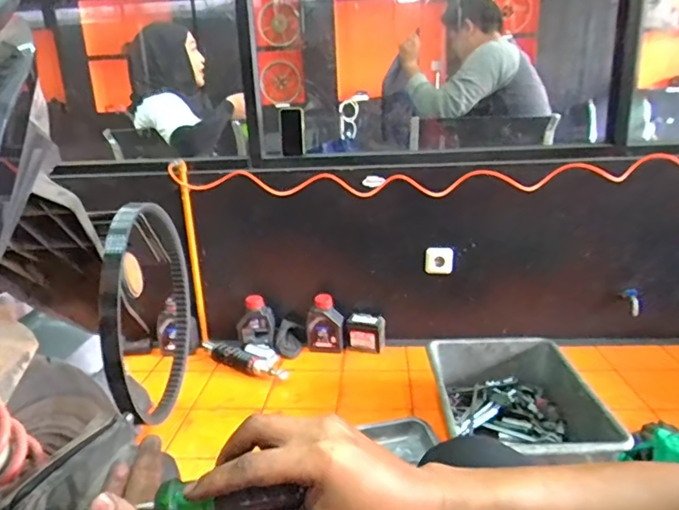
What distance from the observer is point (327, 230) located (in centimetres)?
163.1

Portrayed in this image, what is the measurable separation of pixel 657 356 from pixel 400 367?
77.4 centimetres

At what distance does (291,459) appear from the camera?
11.82 inches

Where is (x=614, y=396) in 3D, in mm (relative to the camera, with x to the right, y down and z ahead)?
(794, 409, 1449)

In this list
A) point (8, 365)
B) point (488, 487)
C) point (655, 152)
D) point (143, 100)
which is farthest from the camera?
point (143, 100)

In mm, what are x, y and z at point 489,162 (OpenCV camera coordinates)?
(459, -283, 1537)

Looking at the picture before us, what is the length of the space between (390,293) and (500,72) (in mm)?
835

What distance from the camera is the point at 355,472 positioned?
30.5 centimetres

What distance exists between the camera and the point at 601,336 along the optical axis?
5.588 feet

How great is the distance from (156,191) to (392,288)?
35.41 inches

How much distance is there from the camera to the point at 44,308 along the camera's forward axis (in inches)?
28.67

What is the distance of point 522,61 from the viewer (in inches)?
67.36

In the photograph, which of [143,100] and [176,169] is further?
[143,100]

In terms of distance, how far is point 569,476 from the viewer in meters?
0.363

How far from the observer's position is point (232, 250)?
1.693 meters

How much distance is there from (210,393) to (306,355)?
32.8 centimetres

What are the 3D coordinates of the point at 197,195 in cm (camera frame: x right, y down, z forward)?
(-44.8, -18.7, 158.2)

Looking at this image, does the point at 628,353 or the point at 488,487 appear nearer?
the point at 488,487

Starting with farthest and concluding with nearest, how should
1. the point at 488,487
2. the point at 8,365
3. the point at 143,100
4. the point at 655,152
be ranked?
1. the point at 143,100
2. the point at 655,152
3. the point at 8,365
4. the point at 488,487

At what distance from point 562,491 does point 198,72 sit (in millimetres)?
1868

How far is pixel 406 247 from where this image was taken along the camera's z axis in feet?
5.251

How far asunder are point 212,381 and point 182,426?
187 mm

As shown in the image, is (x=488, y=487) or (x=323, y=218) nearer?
(x=488, y=487)
